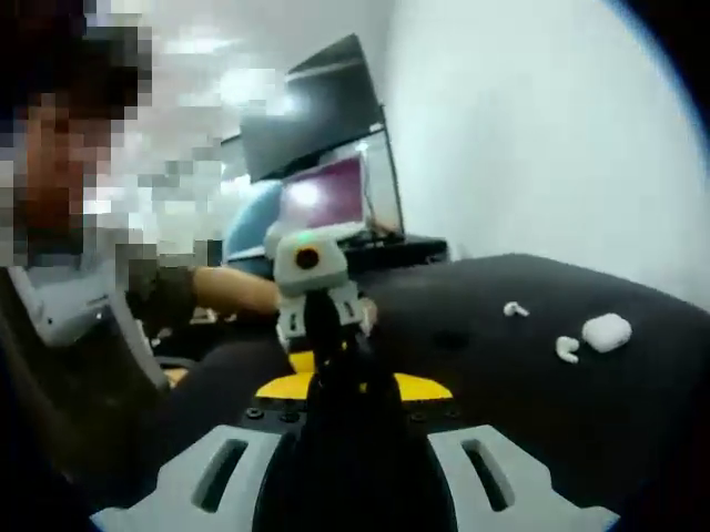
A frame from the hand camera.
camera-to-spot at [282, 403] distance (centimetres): 7.5
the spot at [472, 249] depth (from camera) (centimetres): 96.7
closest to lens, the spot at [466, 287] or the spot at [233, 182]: spot at [466, 287]
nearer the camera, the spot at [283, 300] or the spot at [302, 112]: spot at [283, 300]
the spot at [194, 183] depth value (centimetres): 223.6
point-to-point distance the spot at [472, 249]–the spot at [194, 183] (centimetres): 294.7
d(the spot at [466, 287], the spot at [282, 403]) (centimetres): 37.2
